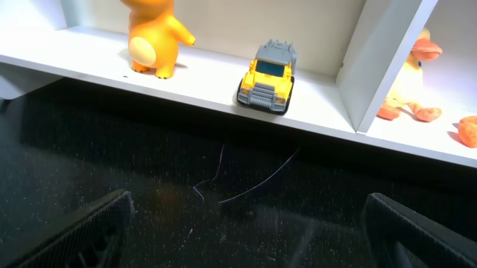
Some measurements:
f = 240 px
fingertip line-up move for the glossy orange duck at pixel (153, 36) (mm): 118 left, 49 up
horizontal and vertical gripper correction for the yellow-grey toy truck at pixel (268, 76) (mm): 26 right, 12 up
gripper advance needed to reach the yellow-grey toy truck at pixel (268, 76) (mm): 201
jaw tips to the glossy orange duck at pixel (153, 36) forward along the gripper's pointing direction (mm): 249
